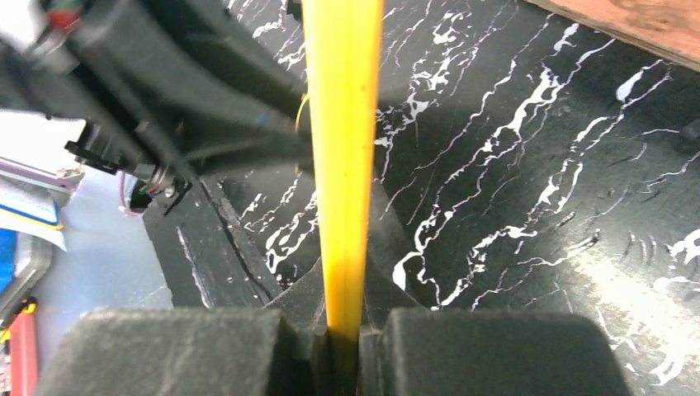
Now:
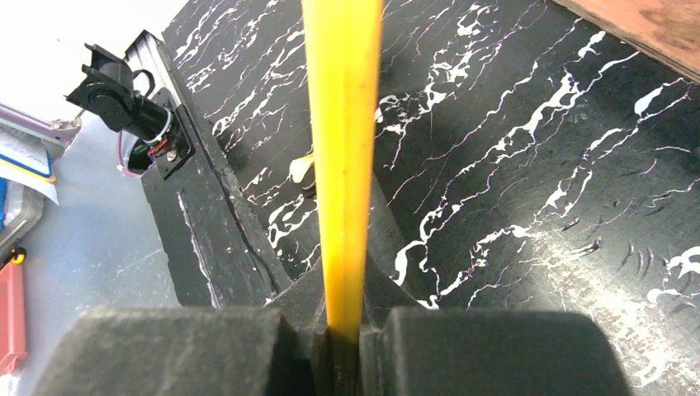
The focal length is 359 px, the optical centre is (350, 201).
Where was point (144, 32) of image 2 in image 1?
hidden
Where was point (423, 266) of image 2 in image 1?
[421, 277]
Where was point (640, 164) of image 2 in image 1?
[630, 150]
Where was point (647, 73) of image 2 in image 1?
[625, 59]
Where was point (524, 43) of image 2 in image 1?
[500, 44]
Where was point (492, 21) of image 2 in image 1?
[466, 27]
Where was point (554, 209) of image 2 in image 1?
[548, 206]
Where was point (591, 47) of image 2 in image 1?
[566, 40]
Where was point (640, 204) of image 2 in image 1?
[635, 191]
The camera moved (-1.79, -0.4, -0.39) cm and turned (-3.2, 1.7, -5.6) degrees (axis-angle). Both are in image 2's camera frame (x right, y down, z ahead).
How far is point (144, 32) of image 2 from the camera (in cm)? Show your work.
In image 1: hidden, so can't triangulate
Estimated depth ~ 75.8 cm
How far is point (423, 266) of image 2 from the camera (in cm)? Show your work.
In image 1: (421, 277)
Lens distortion: small
Without the rotation = (421, 277) rotated by (3.2, -1.7, 5.6) degrees = (403, 262)
Shift in x = 403 - 423 = -20 px
Pixels from centre = 403 - 350 = 53 px
Depth = (focal length * move right - pixels from centre * move ahead) / shift = (359 * (-1.79) - 53 * (-0.39)) / (-20) = (-642.61 - (-20.67)) / (-20) = -621.94 / (-20) = 31.1 cm
